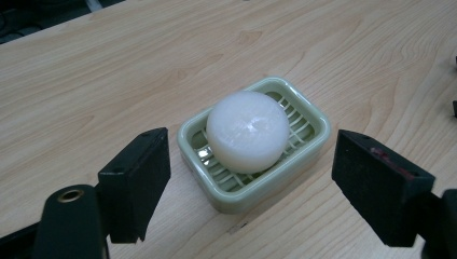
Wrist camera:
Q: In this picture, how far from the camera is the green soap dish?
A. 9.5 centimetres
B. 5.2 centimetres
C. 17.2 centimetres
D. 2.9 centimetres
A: C
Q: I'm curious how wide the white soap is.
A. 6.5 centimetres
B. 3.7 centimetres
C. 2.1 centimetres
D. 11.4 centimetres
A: A
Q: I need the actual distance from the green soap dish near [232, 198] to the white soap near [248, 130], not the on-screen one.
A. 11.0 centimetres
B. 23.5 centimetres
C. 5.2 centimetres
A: C
